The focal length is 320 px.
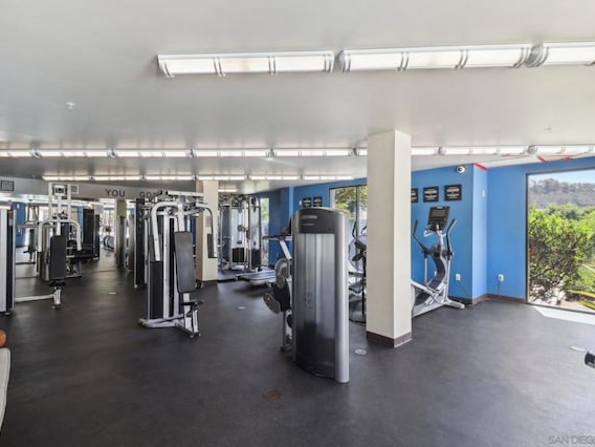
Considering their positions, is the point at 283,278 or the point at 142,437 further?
the point at 283,278

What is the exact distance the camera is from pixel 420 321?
15.4 ft

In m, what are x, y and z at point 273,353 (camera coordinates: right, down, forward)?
(-0.26, 1.44, 3.51)

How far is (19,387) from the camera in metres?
2.67

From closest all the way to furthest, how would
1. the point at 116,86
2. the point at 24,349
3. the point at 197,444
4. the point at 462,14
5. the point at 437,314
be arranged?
the point at 462,14
the point at 197,444
the point at 116,86
the point at 24,349
the point at 437,314

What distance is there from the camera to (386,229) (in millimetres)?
3698

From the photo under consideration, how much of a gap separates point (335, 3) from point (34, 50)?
76.0 inches

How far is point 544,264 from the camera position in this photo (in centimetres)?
563

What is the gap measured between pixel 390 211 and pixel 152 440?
3.02m

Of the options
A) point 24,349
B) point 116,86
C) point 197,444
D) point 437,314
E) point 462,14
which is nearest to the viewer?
point 462,14

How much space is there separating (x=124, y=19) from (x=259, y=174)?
529 centimetres

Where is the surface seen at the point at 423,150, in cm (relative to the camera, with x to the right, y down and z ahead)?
(176, -102, 445)

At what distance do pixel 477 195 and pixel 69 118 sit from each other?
6212 mm

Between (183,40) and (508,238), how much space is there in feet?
20.2

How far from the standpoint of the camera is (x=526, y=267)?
5661mm

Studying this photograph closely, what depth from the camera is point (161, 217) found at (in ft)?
15.2

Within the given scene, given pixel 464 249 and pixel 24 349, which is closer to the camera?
pixel 24 349

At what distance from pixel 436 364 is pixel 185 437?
8.01 feet

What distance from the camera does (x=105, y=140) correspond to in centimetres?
409

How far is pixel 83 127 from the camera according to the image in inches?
141

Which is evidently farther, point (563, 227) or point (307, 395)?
point (563, 227)

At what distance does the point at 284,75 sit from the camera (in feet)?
7.78

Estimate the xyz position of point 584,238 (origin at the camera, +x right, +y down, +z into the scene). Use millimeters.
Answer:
(4662, 249, 5222)
